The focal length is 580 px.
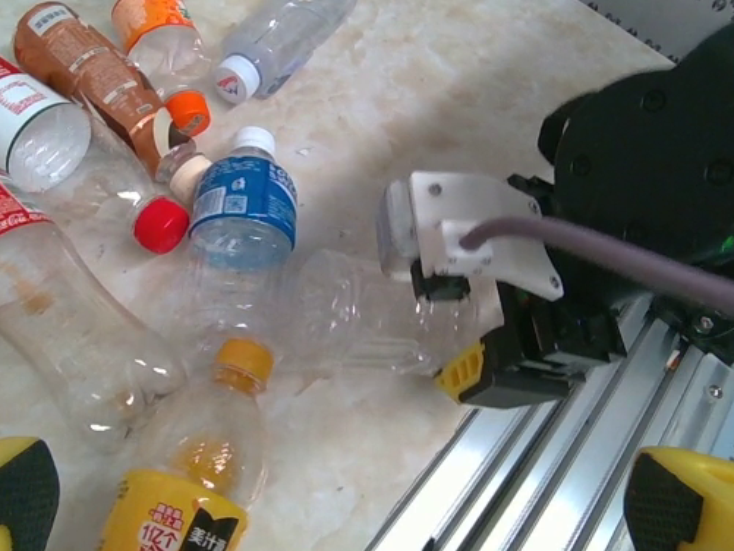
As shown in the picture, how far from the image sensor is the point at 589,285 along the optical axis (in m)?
0.26

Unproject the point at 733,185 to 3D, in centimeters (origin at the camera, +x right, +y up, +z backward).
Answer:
(9.7, 2.4, -15.7)

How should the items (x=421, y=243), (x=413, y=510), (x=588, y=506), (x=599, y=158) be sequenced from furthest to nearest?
(x=588, y=506)
(x=413, y=510)
(x=421, y=243)
(x=599, y=158)

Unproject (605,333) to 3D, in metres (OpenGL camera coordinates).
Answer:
(0.113, -0.027, -0.281)

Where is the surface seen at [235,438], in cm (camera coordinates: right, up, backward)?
(-6.4, -7.9, -27.7)

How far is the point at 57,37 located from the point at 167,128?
0.09 metres

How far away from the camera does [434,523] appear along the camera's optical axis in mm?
327

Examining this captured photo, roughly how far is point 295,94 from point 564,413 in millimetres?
318

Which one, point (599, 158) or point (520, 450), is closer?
point (599, 158)

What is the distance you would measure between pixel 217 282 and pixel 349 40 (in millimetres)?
287

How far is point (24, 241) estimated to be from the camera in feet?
0.95

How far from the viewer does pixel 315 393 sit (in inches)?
13.59

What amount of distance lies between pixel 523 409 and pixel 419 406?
72 millimetres

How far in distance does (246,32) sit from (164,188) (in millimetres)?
143

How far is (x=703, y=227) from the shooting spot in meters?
0.16

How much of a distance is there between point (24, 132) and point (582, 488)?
39.4 centimetres

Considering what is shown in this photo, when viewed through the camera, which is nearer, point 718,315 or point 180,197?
point 180,197

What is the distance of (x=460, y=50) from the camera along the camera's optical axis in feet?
1.85

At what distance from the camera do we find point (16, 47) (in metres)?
0.36

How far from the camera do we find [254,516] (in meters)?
0.30

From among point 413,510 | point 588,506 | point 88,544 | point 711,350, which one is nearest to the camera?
point 88,544

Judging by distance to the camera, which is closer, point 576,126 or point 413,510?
point 576,126

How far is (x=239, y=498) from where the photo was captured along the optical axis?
259 mm
